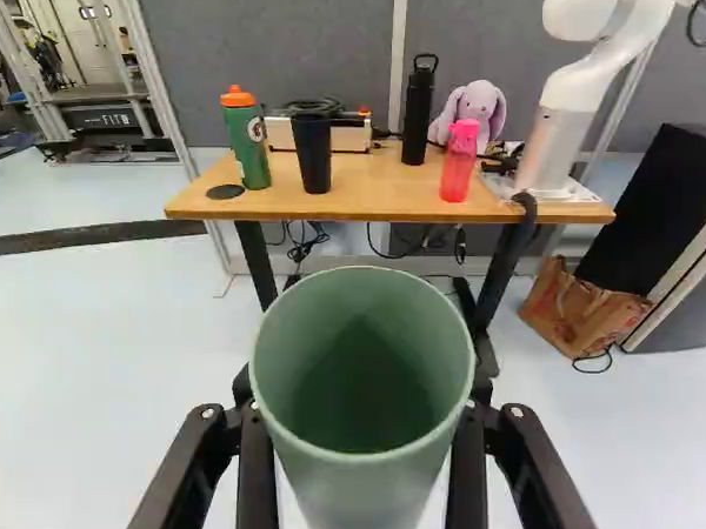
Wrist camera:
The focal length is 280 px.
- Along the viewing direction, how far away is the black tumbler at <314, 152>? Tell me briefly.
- The black tumbler at <314, 152> is at a depth of 67.0 cm.
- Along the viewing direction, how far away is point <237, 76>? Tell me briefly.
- Point <237, 76> is at a depth of 106.9 cm.
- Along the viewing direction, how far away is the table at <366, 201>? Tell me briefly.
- The table at <366, 201> is at a depth of 69.6 cm.
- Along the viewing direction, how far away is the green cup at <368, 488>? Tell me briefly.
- The green cup at <368, 488> is at a depth of 7.6 cm.
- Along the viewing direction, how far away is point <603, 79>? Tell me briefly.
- Point <603, 79> is at a depth of 55.5 cm.
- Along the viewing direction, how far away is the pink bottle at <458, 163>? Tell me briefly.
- The pink bottle at <458, 163> is at a depth of 63.9 cm.
